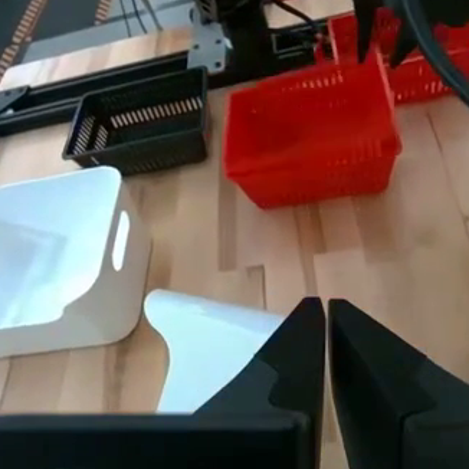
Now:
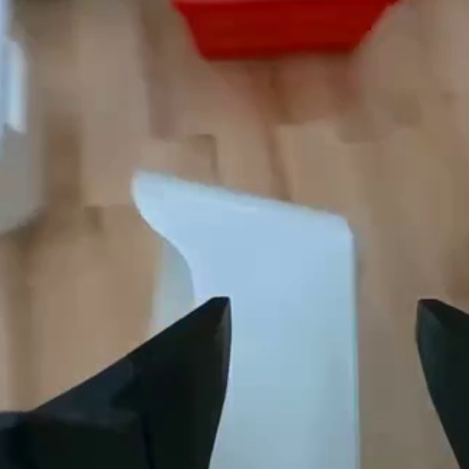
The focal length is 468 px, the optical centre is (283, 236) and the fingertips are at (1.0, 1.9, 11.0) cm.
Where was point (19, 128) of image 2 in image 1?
[117, 267]
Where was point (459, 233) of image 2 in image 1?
out of view
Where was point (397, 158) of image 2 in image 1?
[415, 275]
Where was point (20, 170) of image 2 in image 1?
[121, 296]
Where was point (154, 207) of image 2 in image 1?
[161, 312]
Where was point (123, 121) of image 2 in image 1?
[200, 259]
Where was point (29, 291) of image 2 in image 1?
[121, 387]
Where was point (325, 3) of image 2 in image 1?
[341, 161]
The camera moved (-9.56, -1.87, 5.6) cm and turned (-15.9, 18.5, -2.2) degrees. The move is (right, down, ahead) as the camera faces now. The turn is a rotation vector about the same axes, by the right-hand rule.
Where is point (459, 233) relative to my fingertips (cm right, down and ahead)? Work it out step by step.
In image 1: out of view, so can't triangulate
Depth by eye ≈ 30.7 cm
Right of the camera = (x - centre x) · depth / focal length = (459 - 283) · 30.7 / 468 = 11.5 cm
Down from the camera = (y - centre y) · depth / focal length = (233 - 236) · 30.7 / 468 = -0.2 cm
From the fingertips = (right, down, depth) - fingertips = (11.5, -0.2, 30.7) - (1.0, 1.9, 11.0) = (10.5, -2.1, 19.7) cm
Between the fingers? no
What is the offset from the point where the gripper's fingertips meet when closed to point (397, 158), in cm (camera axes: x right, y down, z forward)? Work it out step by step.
In image 1: (415, 275)
Lens distortion: small
With the camera's turn undone = (415, 275) rotated by (15.9, -18.5, 2.2) degrees = (261, 146)
Parallax in x = 261 - 397 = -136 px
Pixels from centre = 261 - 283 = -22 px
Depth = (focal length · move right - pixels from centre · move ahead) / parallax = (468 · (-9.56) - (-22) · 5.6) / (-136) = (-4474.08 - (-123.2)) / (-136) = -4350.88 / (-136) = 32.0 cm
Right of the camera = (x - centre x) · depth / focal length = (397 - 283) · 32.0 / 468 = 7.8 cm
Down from the camera = (y - centre y) · depth / focal length = (158 - 236) · 32.0 / 468 = -5.3 cm
From the fingertips = (right, down, depth) - fingertips = (7.8, -5.3, 32.0) - (1.0, 1.9, 11.0) = (6.8, -7.2, 21.0) cm
Between the fingers? no
